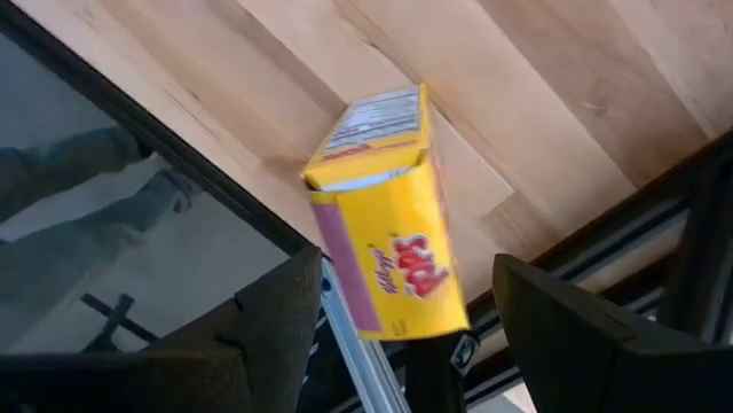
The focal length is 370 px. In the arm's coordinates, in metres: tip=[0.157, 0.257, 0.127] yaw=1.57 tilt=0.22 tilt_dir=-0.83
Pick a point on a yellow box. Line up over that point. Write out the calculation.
Yellow box: at (389, 218)
Going straight down, the gripper lands at: (411, 253)
Error right in the image ≈ -0.008 m
Error up in the image ≈ 0.012 m
Image right, in the arm's axes = (cos(yaw), sin(yaw)) = (cos(1.57), sin(1.57)) = (0.001, 1.000)
Image up, in the arm's axes = (-sin(yaw), cos(yaw)) = (-1.000, 0.001)
Move = error right · image right + error up · image up = -0.008 · (0.001, 1.000) + 0.012 · (-1.000, 0.001) = (-0.012, -0.008) m
Goal = tip + move = (0.157, 0.257) + (-0.012, -0.008) = (0.145, 0.249) m
Distance to move = √((-0.012)² + (-0.008)²) = 0.014 m
Lined up before moving (within 0.02 m)? 0.014 < 0.02, so yes
